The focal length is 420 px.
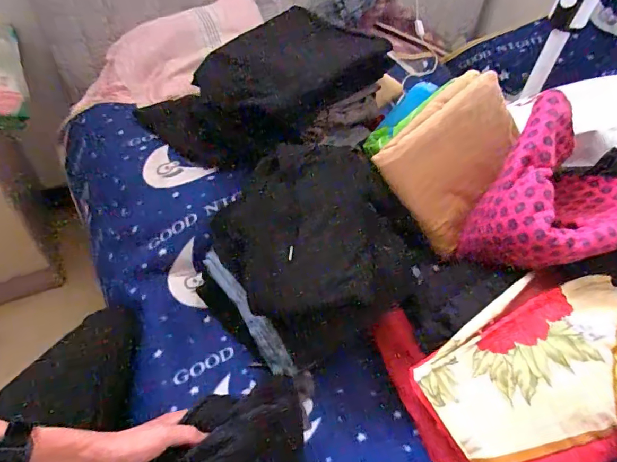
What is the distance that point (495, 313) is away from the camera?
0.604 meters

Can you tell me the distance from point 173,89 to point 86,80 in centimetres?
32.8

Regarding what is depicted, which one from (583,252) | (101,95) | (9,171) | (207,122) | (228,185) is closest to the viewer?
(583,252)

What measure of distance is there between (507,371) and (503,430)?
0.074 meters

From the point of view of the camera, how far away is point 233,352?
68.0 cm

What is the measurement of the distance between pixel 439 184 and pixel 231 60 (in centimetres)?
46.9

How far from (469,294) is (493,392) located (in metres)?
0.166

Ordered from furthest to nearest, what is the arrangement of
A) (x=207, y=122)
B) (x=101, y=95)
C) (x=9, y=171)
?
(x=101, y=95) > (x=9, y=171) > (x=207, y=122)

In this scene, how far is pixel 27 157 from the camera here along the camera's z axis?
1.054 meters

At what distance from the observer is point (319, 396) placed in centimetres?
63.5

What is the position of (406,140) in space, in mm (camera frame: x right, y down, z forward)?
(169, -156, 724)

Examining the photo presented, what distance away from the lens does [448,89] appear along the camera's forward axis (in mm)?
778

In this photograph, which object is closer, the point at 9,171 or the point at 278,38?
the point at 278,38

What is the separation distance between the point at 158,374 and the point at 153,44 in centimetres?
93.4

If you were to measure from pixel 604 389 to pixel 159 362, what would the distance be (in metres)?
0.640

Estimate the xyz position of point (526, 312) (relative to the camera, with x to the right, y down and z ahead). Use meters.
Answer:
(0.312, 0.117, 0.600)

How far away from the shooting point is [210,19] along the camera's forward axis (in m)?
1.211

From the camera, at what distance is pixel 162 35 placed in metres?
1.163

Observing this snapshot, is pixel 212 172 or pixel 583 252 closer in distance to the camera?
pixel 583 252

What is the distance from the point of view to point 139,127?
95.3 cm

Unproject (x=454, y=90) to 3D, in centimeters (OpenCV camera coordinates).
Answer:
(26.8, -25.8, 76.7)

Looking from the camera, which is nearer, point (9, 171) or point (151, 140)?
point (151, 140)

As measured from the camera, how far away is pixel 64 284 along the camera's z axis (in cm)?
131.9
